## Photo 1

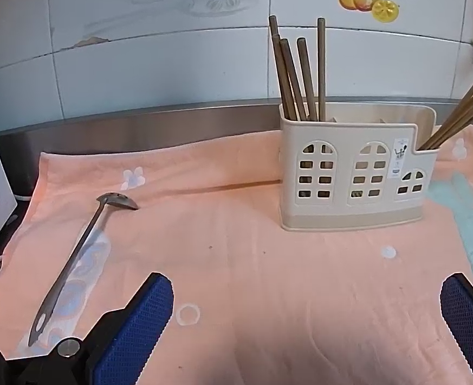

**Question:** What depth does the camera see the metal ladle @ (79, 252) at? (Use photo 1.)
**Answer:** 37.0 cm

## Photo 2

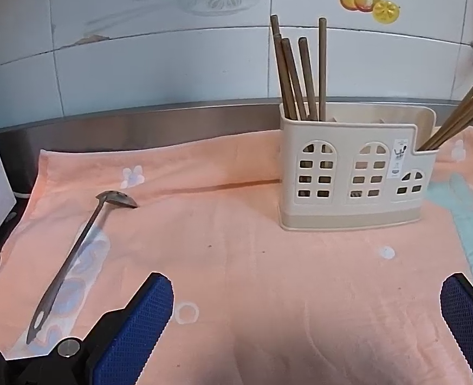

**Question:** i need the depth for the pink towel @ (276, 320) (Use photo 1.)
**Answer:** 29.7 cm

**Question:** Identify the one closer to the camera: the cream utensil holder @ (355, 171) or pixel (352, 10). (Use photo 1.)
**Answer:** the cream utensil holder @ (355, 171)

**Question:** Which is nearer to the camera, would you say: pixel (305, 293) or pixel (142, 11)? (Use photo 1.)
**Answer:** pixel (305, 293)

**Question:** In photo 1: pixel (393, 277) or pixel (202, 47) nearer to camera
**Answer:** pixel (393, 277)

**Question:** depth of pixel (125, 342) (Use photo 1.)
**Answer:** 8.5 cm

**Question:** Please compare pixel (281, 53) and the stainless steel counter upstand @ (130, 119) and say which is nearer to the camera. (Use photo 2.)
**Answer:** pixel (281, 53)

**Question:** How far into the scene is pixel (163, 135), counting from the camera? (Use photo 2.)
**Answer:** 48.0 cm

